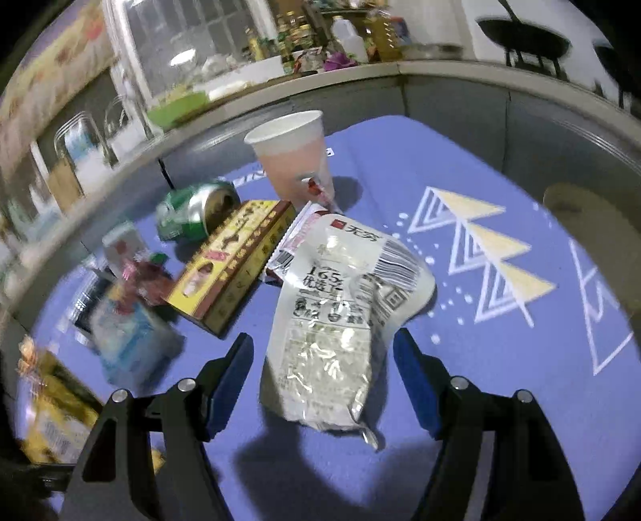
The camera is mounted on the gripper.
**Locate a can with one point.**
<196, 213>

**Find any cup. Give the pixel, then the depth in cm.**
<297, 156>, 17.3 centimetres

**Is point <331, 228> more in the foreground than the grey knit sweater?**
This image doesn't seem to have a grey knit sweater in it.

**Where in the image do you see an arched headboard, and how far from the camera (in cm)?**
The camera can't see the arched headboard from here.

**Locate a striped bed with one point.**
I can't see the striped bed here.

**Is a silver-white snack bag in the frame?**
yes

